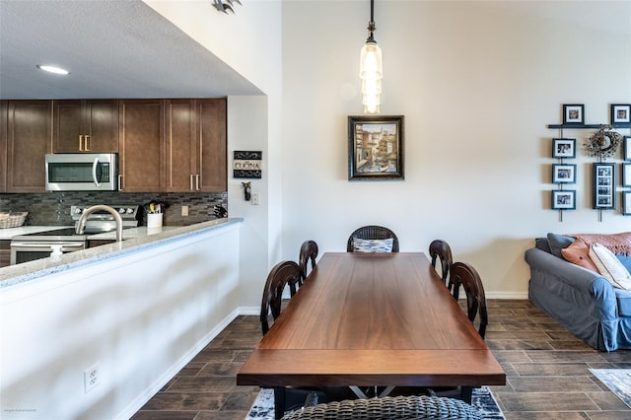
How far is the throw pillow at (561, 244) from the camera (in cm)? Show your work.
Edges: (546, 238), (575, 238)
Physical span ≈ 28.7 cm
Span in the image = 575 - 546 = 29 px
Focal length ≈ 350 px
Depth = focal length · physical span / span in the image = 350 · 28.7 / 29 = 346.4 cm
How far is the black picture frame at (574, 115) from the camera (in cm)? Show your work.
Edges: (562, 114), (584, 114)
Physical span ≈ 23.8 cm
Span in the image = 584 - 562 = 22 px
Depth = focal length · physical span / span in the image = 350 · 23.8 / 22 = 378.6 cm
